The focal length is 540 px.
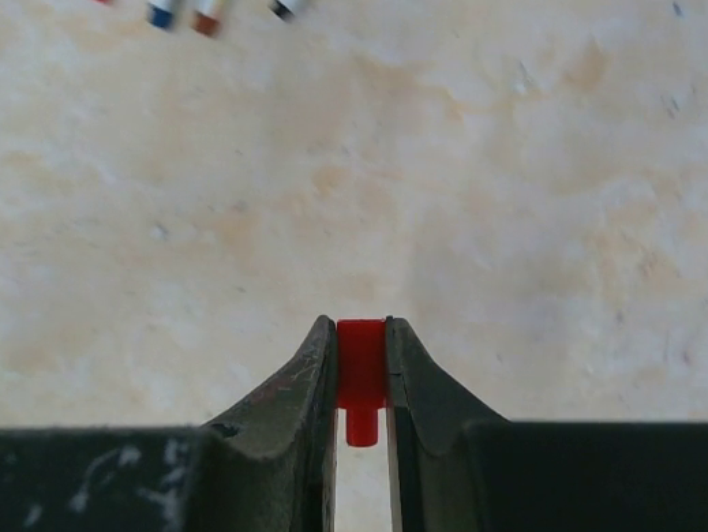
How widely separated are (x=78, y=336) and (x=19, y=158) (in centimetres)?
9.0

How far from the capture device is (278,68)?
0.750 ft

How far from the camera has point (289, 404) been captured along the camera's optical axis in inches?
3.49

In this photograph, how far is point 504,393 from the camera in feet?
0.731

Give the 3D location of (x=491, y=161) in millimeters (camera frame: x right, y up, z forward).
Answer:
(56, 42, 213)

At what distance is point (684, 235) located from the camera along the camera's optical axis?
19.9 centimetres

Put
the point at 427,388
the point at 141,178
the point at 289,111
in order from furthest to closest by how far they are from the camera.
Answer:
the point at 141,178, the point at 289,111, the point at 427,388

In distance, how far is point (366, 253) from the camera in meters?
0.230

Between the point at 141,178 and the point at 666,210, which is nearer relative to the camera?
the point at 666,210

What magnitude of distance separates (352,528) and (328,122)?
7.22 inches

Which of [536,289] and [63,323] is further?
[63,323]

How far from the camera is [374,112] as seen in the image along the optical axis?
0.726 feet

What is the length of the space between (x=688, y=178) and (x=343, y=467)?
0.189 meters

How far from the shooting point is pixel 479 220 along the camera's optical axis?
0.711ft

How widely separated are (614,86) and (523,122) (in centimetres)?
3.6

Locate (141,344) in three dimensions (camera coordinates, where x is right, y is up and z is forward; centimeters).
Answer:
(-10.2, -3.8, 26.1)

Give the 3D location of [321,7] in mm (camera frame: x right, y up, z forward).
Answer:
(-13, 108, 221)

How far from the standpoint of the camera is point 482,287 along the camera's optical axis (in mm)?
220

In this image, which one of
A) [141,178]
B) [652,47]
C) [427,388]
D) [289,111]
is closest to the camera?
[427,388]

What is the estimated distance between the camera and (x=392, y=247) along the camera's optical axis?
227 mm

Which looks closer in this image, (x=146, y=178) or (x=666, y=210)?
(x=666, y=210)

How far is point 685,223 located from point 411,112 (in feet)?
0.380

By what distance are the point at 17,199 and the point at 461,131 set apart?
0.216 metres
